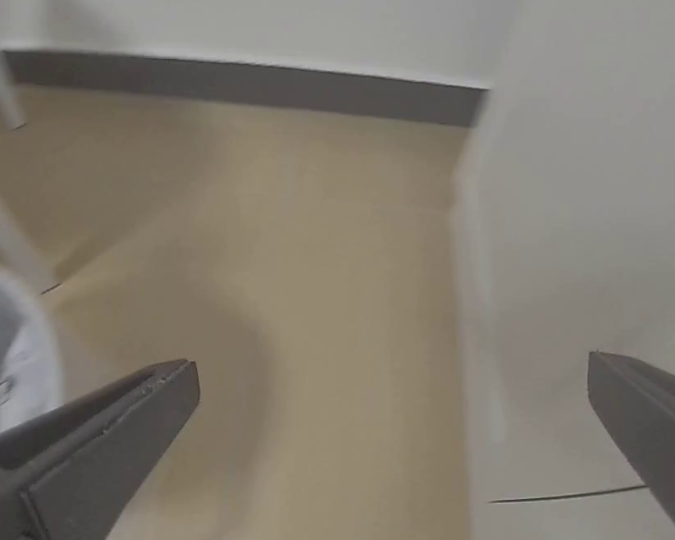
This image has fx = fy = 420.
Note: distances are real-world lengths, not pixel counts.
how far away is point (80,50) from point (141,316)
Roughly is fine.
Answer:
The distance is about 512 mm.
In this picture, how far from the camera is point (141,316)? Roughly is fine.
Answer:
The depth is 539 mm.
Is the camera more than 880 mm away from point (419,273)? Answer yes or no.
Answer:
no
